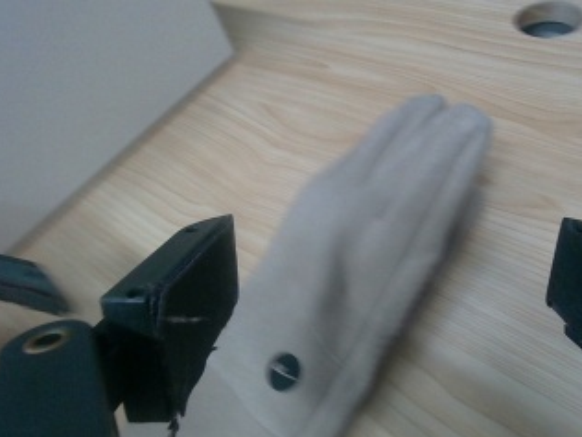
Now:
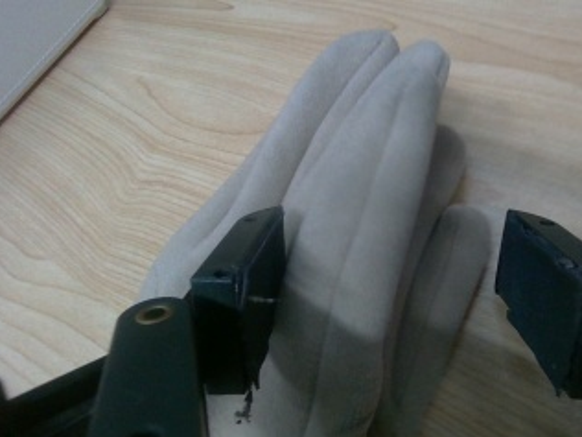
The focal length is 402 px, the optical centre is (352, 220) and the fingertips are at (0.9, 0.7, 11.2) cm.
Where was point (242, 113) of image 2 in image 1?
[337, 130]
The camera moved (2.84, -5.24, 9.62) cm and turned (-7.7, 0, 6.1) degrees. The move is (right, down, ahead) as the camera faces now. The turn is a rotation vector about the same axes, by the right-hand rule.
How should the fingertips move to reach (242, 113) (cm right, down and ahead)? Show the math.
In image 1: (337, 130)
Lens distortion: small
With the camera's turn undone = (337, 130) rotated by (7.7, 0, -6.1) degrees = (324, 73)
Parallax in x = 324 - 242 = 82 px
Pixels from centre = 324 - 352 = -28 px
Depth = (focal length * move right - pixels from centre * move ahead) / parallax = (402 * 2.84 - (-28) * 9.62) / 82 = (1141.68 - (-269.36)) / 82 = 1411.04 / 82 = 17.2 cm
Right of the camera = (x - centre x) * depth / focal length = (242 - 352) * 17.2 / 402 = -4.7 cm
Down from the camera = (y - centre y) * depth / focal length = (113 - 220) * 17.2 / 402 = -4.6 cm
Offset = (right, down, depth) - fingertips = (-4.7, -4.6, 17.2) - (0.9, 0.7, 11.2) = (-5.6, -5.3, 6.0) cm
Between the fingers? no
